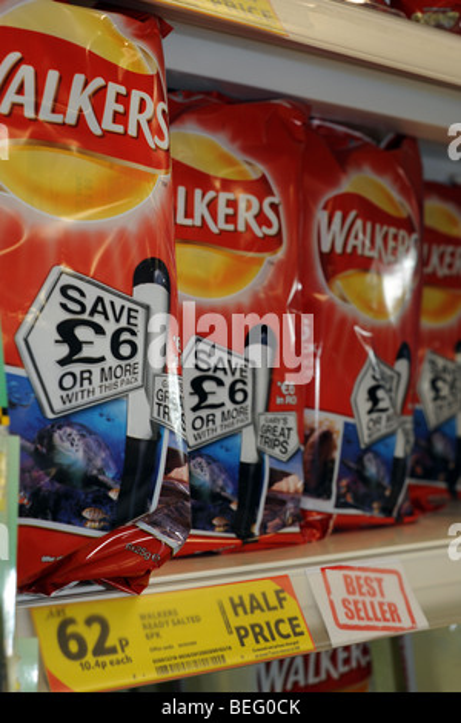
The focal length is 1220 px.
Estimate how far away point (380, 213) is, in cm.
89.1
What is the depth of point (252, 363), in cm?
80.6
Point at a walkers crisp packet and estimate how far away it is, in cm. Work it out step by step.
Position in the image: (242, 319)
Edges: (235, 103), (251, 546)
Apparent span = √((251 − 235)² + (546 − 103)²) = 443 px
True span ≈ 29.2 cm
Depth = focal length × true span ÷ apparent span = 1220 × 29.2 ÷ 443 = 80.4 cm
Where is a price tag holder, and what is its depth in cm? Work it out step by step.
Position in the image: (168, 634)
Edges: (42, 653), (303, 619)
Apparent span = √((303 − 42)² + (653 − 619)²) = 263 px
True span ≈ 14.4 cm
Depth = focal length × true span ÷ apparent span = 1220 × 14.4 ÷ 263 = 66.8 cm
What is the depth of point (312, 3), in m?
0.723
